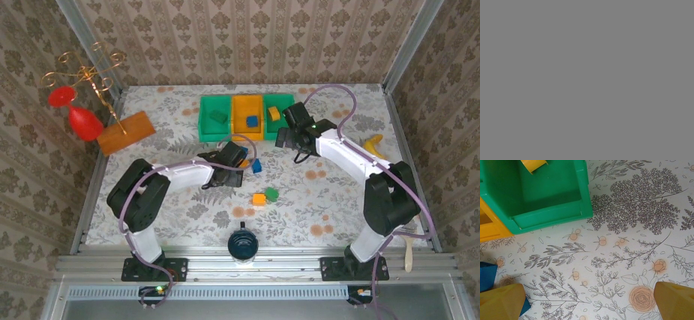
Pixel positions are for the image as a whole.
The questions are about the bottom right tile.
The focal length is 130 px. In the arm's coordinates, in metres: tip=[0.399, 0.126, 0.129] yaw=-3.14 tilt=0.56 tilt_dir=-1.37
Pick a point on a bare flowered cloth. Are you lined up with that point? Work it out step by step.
Bare flowered cloth: pixel (630, 226)
Spot straight below the gripper: (597, 270)
Error right in the image ≈ 0.053 m
Error up in the image ≈ 0.067 m
Image right, in the arm's axes = (cos(yaw), sin(yaw)) = (cos(-3.14), sin(-3.14)) = (-1.000, -0.002)
Image up, in the arm's axes = (-sin(yaw), cos(yaw)) = (0.002, -1.000)
Move = error right × image right + error up × image up = 0.053 × (-1.000, -0.002) + 0.067 × (0.002, -1.000) = (-0.053, -0.067) m
New position = tip + move = (0.399, 0.126) + (-0.053, -0.067) = (0.346, 0.059) m
Distance to move = √((-0.053)² + (-0.067)²) = 0.085 m
Lined up (within 0.02 m)? 0.085 ≥ 0.02, so no
